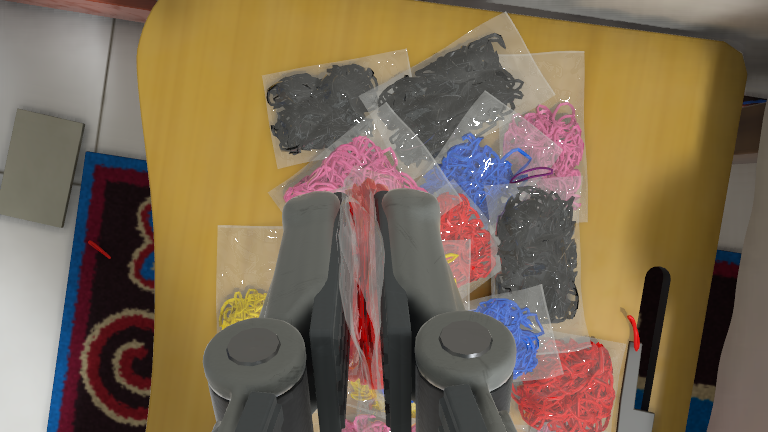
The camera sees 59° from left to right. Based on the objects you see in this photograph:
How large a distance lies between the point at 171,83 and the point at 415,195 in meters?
0.37

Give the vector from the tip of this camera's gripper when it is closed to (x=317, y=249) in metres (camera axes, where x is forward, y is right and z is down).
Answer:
(-0.014, -0.008, -0.006)

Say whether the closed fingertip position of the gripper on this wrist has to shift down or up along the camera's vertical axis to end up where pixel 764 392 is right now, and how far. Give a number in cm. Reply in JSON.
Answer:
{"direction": "down", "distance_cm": 9.2}

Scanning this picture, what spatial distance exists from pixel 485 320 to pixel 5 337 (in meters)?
0.76

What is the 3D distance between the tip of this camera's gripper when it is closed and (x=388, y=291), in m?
0.02

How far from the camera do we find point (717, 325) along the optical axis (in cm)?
73.3

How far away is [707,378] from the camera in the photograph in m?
0.73

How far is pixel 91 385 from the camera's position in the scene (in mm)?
723

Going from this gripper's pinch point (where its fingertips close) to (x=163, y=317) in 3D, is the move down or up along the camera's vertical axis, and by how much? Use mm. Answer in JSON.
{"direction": "down", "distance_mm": 57}

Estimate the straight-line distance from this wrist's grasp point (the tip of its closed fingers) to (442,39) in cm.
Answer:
35.5

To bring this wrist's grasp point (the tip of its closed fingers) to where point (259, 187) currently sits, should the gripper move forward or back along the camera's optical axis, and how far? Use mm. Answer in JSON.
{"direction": "forward", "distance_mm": 328}

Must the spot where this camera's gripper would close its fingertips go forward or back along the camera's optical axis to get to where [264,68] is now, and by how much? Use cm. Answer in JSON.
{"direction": "forward", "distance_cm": 32.5}

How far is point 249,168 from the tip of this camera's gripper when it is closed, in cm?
34.2

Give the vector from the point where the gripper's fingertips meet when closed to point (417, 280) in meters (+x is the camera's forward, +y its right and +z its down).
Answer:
(-0.022, 0.010, -0.002)

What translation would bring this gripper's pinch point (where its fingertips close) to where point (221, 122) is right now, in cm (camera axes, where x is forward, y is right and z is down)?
(32.6, -10.6, -7.6)

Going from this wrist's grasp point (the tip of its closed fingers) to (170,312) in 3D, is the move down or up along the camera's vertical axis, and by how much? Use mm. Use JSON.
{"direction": "down", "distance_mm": 53}

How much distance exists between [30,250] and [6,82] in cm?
17.7

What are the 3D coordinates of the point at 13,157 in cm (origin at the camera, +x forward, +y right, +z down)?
(71.1, -38.6, -6.1)

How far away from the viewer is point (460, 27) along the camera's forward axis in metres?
0.46

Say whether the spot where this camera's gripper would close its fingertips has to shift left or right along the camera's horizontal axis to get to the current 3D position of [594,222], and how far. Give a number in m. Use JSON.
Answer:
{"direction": "right", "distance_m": 0.149}
